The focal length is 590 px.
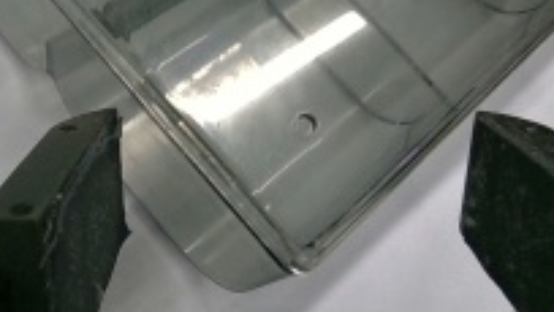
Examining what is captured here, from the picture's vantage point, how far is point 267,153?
0.14m

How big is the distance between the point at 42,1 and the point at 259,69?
0.06m

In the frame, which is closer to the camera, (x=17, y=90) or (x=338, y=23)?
(x=17, y=90)

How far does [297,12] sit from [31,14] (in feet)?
0.24

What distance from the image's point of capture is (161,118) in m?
0.09

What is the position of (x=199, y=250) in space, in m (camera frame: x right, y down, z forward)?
(-0.016, 0.019, 0.117)

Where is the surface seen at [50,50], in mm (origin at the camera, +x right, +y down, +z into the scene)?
(-43, -20, 110)

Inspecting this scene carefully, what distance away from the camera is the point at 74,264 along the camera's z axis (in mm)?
76

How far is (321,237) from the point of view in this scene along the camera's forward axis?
92mm

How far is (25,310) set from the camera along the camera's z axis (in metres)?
0.07

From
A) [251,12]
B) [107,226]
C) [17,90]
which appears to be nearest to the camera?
[107,226]

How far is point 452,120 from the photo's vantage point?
0.09m

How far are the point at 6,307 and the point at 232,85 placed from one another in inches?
3.45

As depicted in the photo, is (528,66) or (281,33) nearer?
(281,33)

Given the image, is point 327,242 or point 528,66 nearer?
point 327,242

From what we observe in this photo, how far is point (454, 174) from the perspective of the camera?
16.0 cm

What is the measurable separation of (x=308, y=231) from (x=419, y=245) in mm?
30

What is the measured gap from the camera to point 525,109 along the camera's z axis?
17.7 cm

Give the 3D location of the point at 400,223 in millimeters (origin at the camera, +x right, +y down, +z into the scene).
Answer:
(30, 17, 150)

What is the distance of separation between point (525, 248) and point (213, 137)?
75 millimetres

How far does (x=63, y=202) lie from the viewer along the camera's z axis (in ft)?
0.24

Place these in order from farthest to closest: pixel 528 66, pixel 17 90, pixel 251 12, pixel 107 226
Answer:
pixel 528 66 → pixel 251 12 → pixel 17 90 → pixel 107 226

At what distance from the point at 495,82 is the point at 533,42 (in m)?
0.02
